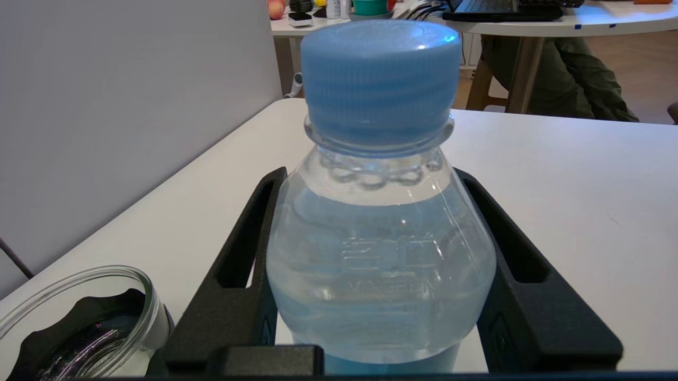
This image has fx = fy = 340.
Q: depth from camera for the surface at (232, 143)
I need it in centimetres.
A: I'd say 44.1 cm.
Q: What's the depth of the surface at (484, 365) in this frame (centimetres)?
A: The camera is 18.4 cm from the surface at (484, 365).
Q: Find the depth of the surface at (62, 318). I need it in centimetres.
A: Somewhere near 18.1 cm.
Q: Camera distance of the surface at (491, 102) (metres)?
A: Close to 2.007 m.
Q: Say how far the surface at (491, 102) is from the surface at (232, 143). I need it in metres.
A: I'd say 1.927 m.
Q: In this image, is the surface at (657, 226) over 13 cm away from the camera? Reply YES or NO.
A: YES
